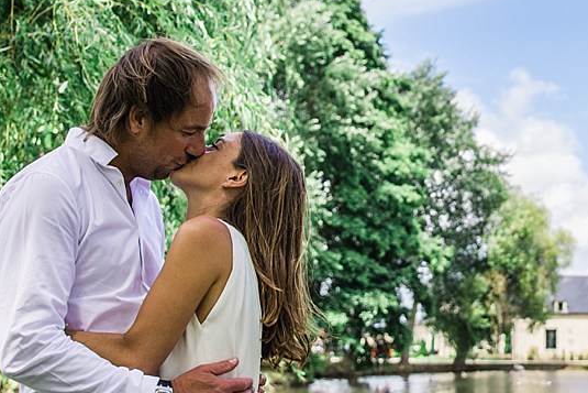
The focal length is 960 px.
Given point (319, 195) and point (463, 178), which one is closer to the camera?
point (319, 195)

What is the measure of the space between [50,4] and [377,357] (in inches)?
828

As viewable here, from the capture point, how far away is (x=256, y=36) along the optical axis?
9074 millimetres

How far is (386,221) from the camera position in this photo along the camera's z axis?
81.8ft

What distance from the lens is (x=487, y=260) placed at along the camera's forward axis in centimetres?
3823

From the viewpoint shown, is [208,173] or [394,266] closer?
[208,173]

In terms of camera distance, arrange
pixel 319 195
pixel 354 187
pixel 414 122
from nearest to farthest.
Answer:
1. pixel 319 195
2. pixel 354 187
3. pixel 414 122

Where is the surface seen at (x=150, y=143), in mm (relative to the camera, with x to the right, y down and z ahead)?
(-331, -122, 2233)

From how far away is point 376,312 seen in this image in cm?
2430

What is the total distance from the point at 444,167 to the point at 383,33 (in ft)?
27.5

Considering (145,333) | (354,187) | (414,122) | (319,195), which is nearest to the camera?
(145,333)

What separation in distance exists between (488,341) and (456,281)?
8153mm

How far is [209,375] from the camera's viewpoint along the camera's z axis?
2.08 m

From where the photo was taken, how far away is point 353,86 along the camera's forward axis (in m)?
22.7

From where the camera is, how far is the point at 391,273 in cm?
2527

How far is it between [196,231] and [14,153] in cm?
486

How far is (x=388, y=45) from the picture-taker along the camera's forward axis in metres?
26.9

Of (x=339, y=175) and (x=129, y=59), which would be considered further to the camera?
(x=339, y=175)

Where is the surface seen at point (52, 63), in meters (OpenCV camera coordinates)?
(-1.62, -0.89, 6.54)

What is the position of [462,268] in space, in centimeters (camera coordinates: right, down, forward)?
(652, 277, 3687)

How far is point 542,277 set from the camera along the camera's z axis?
46.5m

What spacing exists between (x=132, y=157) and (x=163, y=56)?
250mm

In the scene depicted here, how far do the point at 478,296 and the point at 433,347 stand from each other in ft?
102
